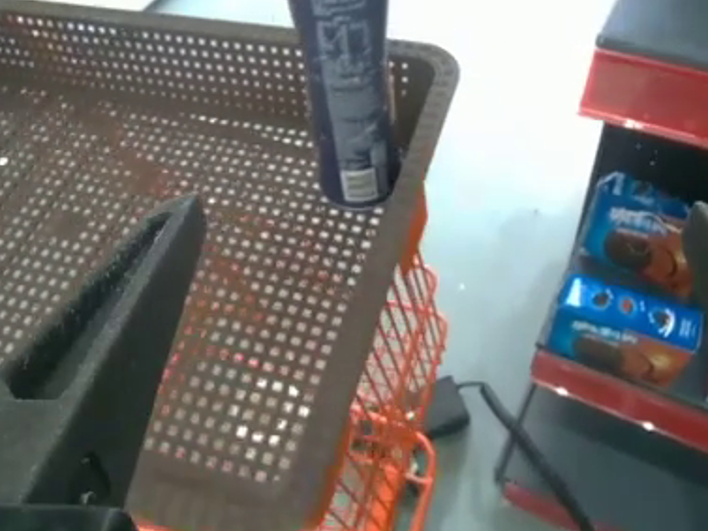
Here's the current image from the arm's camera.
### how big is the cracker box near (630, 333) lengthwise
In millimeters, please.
129 millimeters.

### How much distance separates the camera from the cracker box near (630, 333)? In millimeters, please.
592 millimeters.

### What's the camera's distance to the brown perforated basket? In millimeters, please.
558 millimeters.

